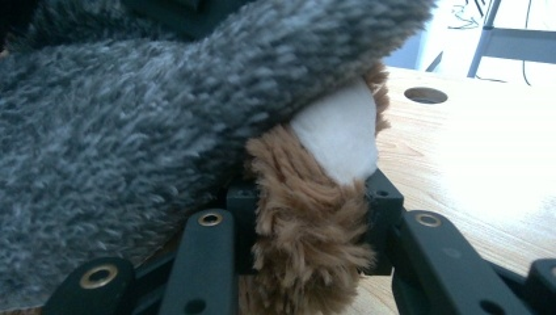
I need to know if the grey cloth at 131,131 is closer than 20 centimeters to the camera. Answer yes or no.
yes
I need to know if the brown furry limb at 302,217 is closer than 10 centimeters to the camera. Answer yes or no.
yes
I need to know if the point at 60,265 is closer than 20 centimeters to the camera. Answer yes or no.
yes
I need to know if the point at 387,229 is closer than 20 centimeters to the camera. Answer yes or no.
yes
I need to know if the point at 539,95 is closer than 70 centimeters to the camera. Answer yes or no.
yes
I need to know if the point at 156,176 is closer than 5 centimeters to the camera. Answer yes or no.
no
